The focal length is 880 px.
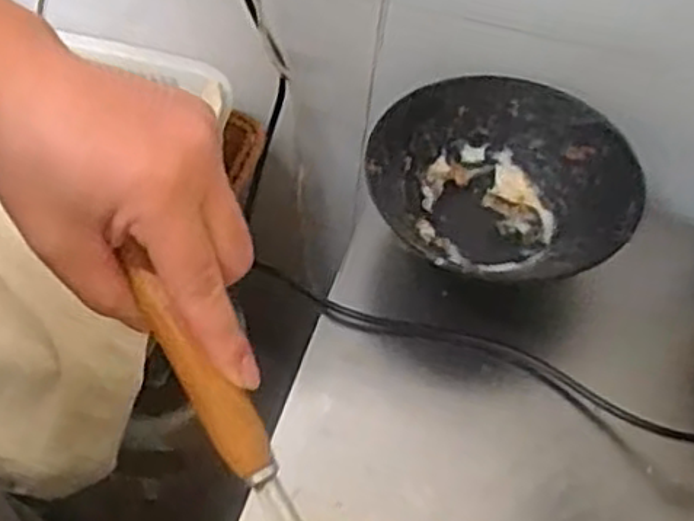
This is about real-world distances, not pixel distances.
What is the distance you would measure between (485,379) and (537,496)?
3.60 inches

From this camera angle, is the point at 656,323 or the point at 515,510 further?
the point at 656,323

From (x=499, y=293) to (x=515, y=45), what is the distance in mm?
200

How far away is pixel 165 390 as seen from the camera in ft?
2.601

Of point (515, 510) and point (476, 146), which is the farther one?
point (476, 146)

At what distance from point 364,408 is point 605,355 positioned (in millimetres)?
222

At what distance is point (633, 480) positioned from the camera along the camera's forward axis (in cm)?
62.8

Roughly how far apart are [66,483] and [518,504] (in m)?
0.318

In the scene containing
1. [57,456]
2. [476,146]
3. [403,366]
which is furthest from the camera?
[476,146]

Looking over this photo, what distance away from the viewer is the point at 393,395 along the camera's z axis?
644 mm

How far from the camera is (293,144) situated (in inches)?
33.84

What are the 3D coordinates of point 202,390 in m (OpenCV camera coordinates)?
(-0.059, 0.053, 0.346)

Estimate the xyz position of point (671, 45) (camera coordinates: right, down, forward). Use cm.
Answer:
(23.0, -15.5, 69.0)

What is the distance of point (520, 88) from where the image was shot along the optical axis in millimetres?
714

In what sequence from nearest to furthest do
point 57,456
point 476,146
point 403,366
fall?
1. point 57,456
2. point 403,366
3. point 476,146

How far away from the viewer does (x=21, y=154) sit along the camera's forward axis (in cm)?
32.0

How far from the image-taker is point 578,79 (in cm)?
71.8

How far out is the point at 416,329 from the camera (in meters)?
0.672

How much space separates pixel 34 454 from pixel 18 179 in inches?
12.94

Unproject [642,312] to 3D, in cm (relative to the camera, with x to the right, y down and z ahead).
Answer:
(22.9, 4.3, 74.0)

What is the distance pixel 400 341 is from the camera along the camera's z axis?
0.668 metres

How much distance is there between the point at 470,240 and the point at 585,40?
17.1 centimetres

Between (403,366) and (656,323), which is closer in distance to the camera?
(403,366)
